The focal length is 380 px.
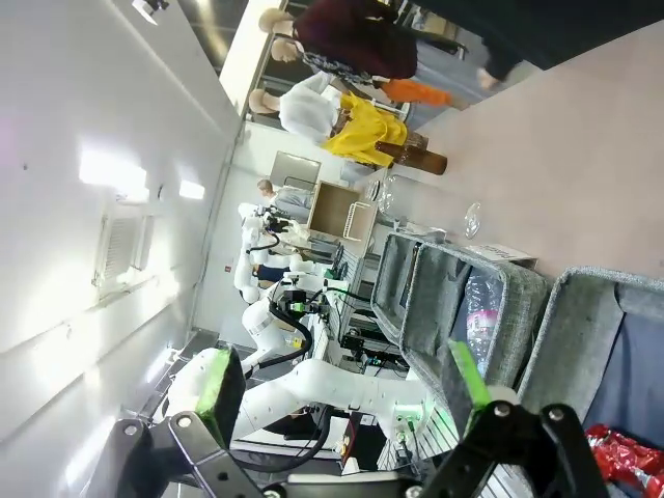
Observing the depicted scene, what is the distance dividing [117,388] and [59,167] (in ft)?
7.727

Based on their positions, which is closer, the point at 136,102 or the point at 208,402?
the point at 208,402

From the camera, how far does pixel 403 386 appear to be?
102.9cm

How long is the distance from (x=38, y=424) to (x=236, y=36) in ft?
14.672

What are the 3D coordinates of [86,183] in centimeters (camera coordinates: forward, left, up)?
(231.1, 181.0, 53.8)

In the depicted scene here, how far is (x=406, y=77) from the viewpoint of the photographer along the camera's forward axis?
73.35 inches

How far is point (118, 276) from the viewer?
3047 millimetres

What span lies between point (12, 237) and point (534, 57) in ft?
8.351

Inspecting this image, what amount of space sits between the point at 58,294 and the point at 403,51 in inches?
108.41

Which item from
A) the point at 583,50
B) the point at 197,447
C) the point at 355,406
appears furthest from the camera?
the point at 355,406

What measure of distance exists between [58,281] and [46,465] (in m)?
1.546

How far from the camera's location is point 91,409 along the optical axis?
2.764 metres

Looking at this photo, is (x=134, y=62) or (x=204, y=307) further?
(x=204, y=307)

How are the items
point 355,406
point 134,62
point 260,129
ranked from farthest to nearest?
1. point 260,129
2. point 134,62
3. point 355,406

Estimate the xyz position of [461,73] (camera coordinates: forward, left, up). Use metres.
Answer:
(1.829, -0.713, 1.016)

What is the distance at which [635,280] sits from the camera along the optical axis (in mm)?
226

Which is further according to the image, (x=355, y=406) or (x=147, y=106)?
(x=147, y=106)

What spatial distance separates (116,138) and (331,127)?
1.719 meters

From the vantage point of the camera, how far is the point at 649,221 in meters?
0.294

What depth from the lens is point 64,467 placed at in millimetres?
2276

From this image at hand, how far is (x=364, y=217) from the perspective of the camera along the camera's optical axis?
2.391 meters

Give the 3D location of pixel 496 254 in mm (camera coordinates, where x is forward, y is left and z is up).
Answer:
(523, -244, 2)

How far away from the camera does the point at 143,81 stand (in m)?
2.603
